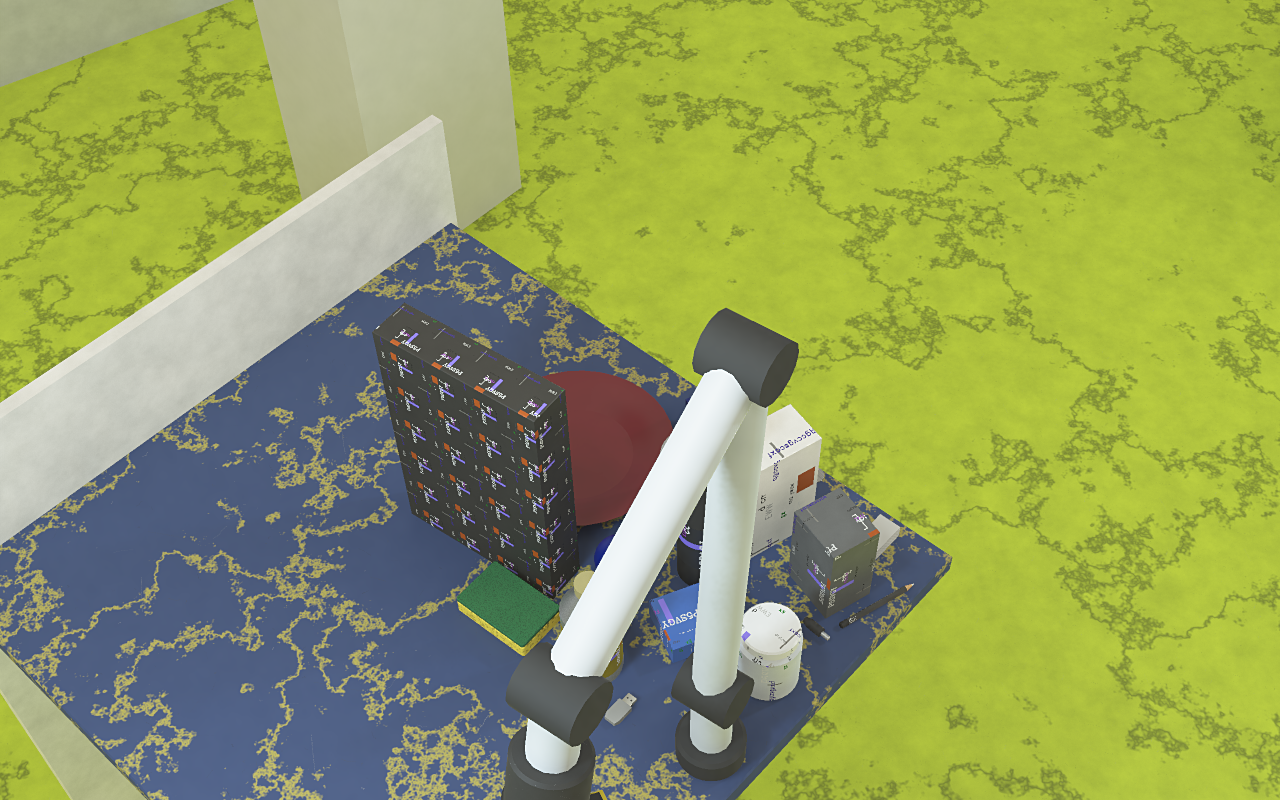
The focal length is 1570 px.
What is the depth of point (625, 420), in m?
1.959
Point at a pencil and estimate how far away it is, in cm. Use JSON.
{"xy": [874, 606], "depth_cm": 177.7}
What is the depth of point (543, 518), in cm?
167.8
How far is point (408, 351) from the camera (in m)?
1.614
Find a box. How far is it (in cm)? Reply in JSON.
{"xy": [481, 447], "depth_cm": 165.6}
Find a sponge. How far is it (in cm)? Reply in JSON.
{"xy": [509, 608], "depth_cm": 176.3}
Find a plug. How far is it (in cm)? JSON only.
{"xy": [815, 628], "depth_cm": 175.6}
